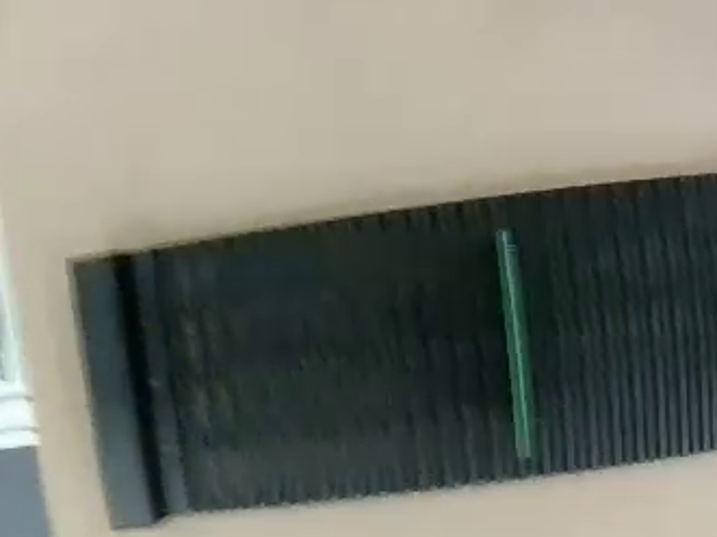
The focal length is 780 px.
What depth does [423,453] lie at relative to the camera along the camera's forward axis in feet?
1.553

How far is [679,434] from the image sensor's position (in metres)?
0.469

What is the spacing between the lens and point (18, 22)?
19.62 inches

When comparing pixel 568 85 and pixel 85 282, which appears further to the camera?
pixel 568 85

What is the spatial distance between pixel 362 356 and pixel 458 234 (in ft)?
0.310

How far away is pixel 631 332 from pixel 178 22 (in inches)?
14.04

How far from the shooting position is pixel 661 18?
48.6cm

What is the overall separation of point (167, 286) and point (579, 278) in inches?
10.09

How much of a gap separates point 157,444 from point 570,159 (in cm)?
32.4

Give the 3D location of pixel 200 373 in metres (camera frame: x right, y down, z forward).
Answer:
(-0.099, 0.065, 0.473)

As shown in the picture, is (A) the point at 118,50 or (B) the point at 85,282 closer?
(B) the point at 85,282

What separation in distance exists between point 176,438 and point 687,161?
383 mm

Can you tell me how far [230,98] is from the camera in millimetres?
496

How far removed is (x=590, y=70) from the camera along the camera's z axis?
48.9 centimetres

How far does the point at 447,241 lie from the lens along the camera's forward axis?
0.472 metres

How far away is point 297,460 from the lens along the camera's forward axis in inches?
18.64

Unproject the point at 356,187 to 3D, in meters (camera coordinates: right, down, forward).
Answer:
(-0.001, -0.052, 0.495)

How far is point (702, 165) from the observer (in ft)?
1.599

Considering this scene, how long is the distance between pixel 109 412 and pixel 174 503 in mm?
75

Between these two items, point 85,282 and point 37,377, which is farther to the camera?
point 37,377

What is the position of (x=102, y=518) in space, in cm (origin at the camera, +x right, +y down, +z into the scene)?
(-17.7, 17.4, 49.9)
